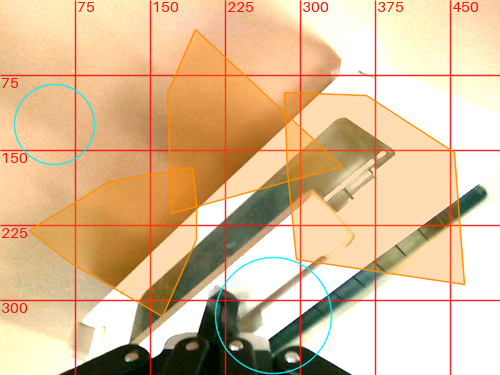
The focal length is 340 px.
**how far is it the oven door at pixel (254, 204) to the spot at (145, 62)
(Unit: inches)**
5 inches.

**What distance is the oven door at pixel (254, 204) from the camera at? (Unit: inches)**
10 inches.

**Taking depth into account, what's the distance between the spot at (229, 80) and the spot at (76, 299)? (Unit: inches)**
11 inches.

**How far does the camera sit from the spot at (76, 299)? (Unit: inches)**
14 inches.

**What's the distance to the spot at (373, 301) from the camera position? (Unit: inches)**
6 inches.

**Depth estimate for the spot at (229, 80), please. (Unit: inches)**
11 inches.

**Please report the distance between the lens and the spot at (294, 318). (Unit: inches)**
6 inches.

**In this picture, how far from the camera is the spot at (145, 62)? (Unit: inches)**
10 inches.

